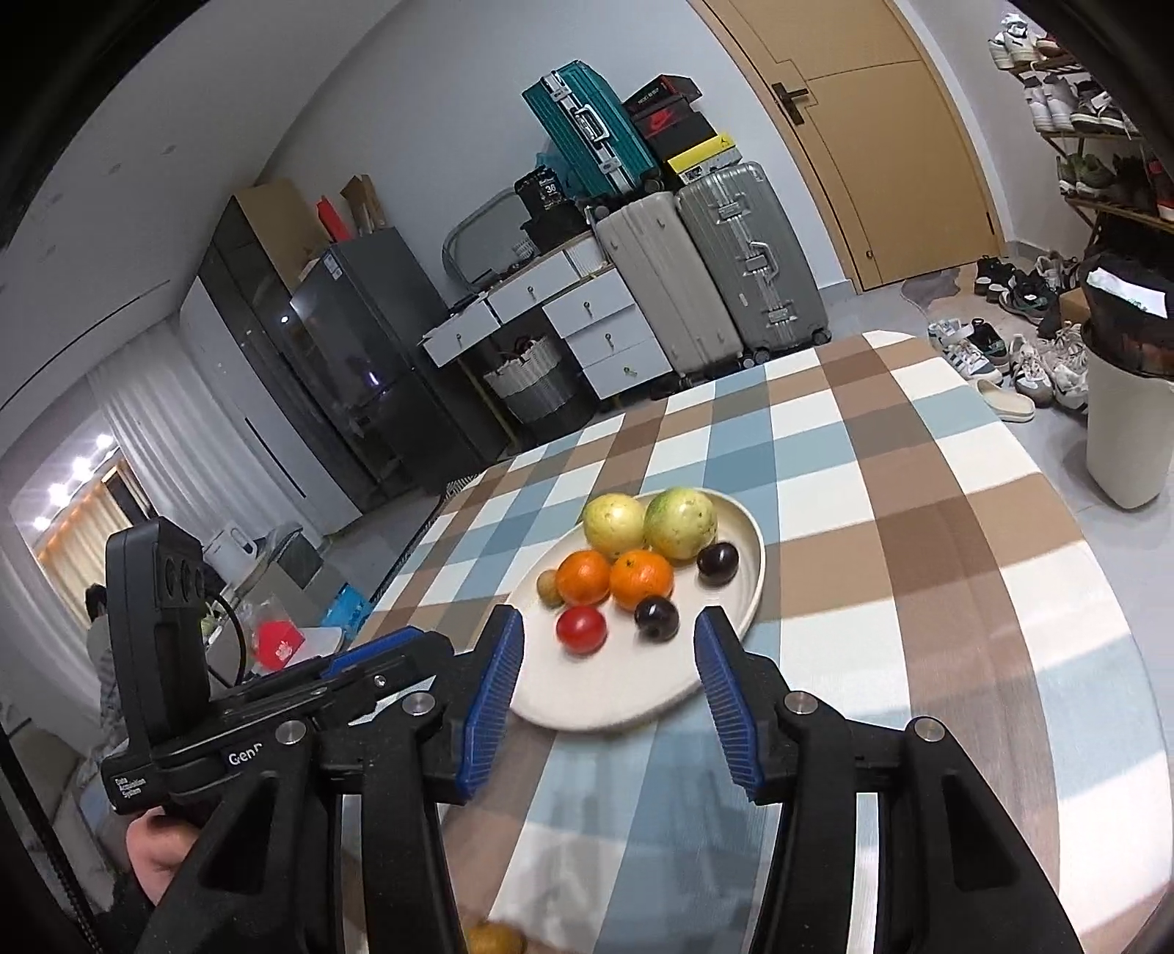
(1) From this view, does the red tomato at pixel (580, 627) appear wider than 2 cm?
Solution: Yes.
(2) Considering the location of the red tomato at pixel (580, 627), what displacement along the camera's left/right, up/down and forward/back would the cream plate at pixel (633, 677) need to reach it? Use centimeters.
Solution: left: 3.2 / up: 2.4 / forward: 2.6
